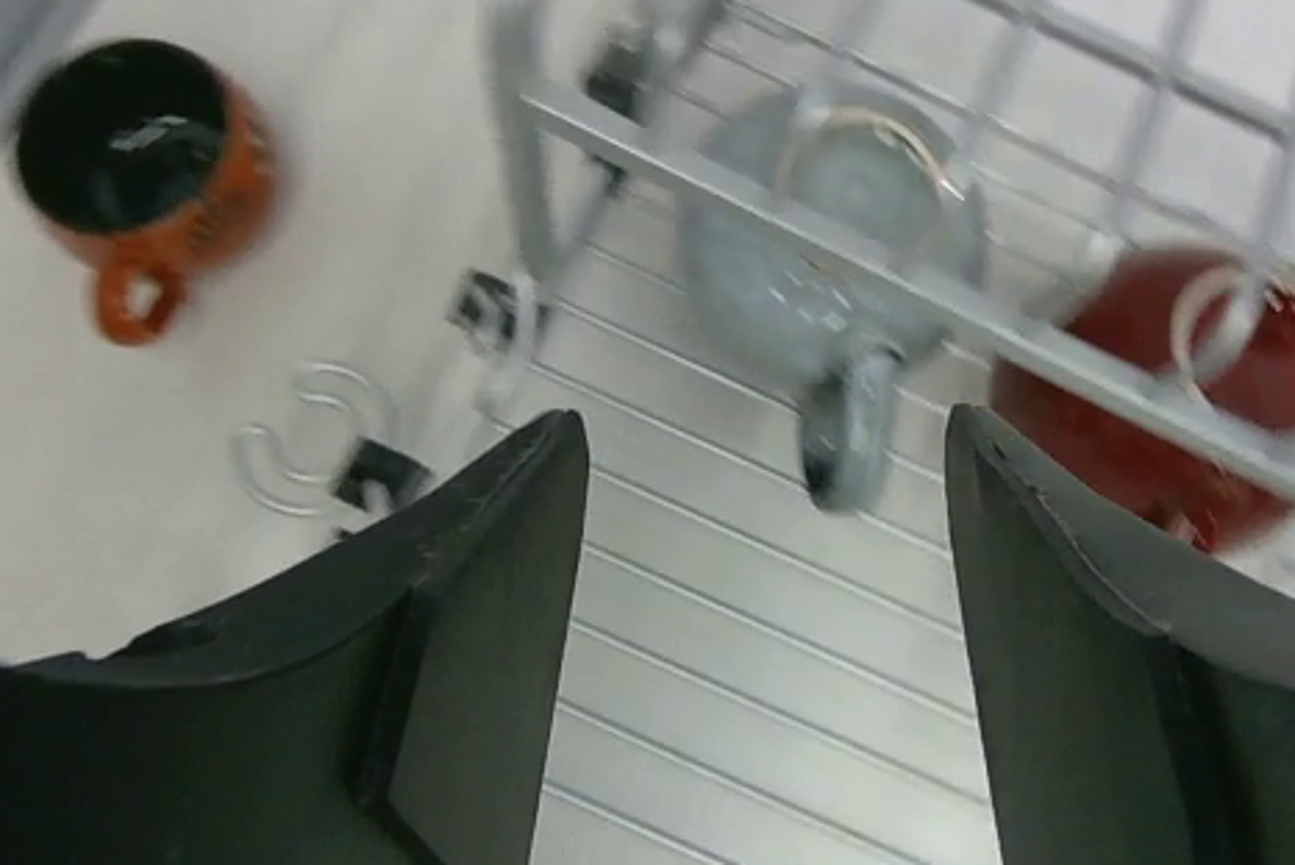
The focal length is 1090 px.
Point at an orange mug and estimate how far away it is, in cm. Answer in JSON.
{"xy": [140, 143], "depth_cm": 38.4}
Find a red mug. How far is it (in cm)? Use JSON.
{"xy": [1151, 310], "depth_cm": 32.9}
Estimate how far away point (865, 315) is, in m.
0.31
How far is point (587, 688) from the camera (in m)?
0.38
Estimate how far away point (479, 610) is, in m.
0.10
